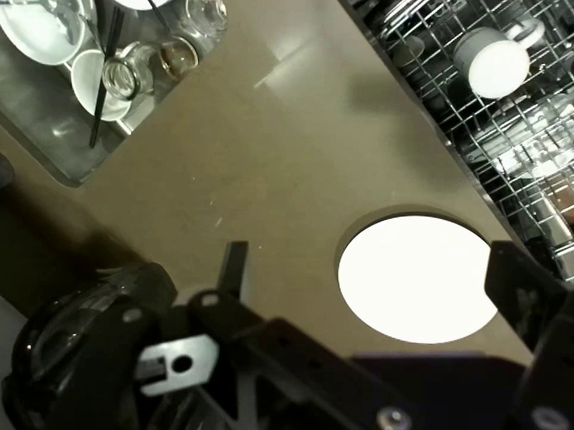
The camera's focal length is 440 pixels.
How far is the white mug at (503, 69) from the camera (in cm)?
66.3
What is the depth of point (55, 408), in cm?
8.1
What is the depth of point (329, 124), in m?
0.50
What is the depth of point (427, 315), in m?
0.59
